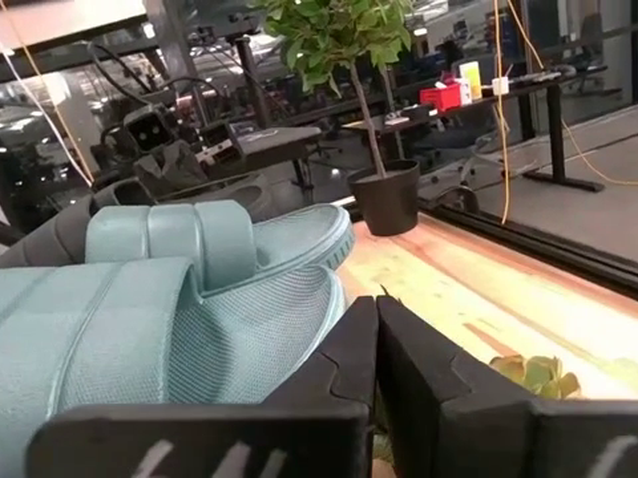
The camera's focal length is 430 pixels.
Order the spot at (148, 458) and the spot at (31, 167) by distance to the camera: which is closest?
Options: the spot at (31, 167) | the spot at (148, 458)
the spot at (148, 458)
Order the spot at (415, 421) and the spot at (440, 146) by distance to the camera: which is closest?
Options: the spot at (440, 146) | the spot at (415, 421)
the spot at (415, 421)
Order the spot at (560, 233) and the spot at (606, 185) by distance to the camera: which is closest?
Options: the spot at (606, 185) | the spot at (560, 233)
the spot at (560, 233)
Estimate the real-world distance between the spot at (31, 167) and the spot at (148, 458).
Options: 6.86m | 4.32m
4.32m
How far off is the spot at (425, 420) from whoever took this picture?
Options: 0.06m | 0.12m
0.06m
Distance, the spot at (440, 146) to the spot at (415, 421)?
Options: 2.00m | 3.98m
3.98m
